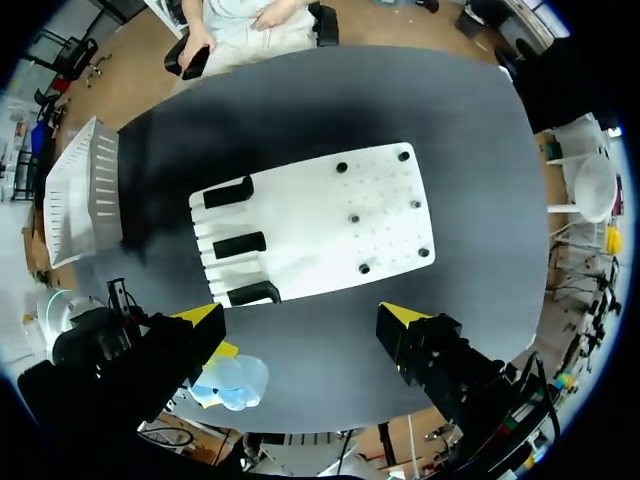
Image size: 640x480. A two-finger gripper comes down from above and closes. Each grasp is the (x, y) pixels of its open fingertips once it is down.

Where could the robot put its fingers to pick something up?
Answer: [[240, 226], [248, 260]]

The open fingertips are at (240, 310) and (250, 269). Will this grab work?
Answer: Yes

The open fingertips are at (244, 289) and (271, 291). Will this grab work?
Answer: No

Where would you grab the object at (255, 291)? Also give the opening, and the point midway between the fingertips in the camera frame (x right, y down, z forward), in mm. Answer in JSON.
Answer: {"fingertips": [[253, 274], [262, 306]], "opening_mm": 42, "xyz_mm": [-61, 70, 245]}

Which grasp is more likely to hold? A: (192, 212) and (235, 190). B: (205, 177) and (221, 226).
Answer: B

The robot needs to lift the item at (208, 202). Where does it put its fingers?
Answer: [[230, 178], [237, 212]]

